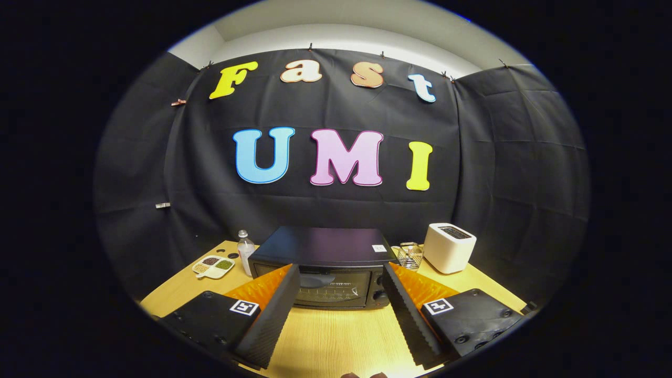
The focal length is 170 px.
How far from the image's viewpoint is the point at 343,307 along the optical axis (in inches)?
13.58

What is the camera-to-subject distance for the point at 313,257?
1.121 feet

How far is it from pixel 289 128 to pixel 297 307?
0.84 m

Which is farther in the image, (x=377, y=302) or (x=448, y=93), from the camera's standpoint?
(x=448, y=93)

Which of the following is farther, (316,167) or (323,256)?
(316,167)

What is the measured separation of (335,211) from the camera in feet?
2.80

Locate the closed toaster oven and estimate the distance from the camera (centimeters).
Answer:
(323, 268), 30.9 centimeters

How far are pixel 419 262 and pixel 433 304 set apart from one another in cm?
58.5

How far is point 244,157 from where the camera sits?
2.448 ft

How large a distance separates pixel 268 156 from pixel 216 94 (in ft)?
2.09

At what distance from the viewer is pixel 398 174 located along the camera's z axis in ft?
2.88

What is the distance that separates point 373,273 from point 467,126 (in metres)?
1.22

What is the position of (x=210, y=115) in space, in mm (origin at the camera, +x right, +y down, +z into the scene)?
(-753, -533, 660)

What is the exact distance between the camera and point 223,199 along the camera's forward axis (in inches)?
29.20

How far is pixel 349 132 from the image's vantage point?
0.81 m

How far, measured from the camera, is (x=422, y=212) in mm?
929

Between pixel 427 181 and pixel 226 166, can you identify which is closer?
pixel 226 166

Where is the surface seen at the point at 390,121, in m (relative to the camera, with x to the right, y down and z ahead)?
(0.270, -0.472, 0.835)
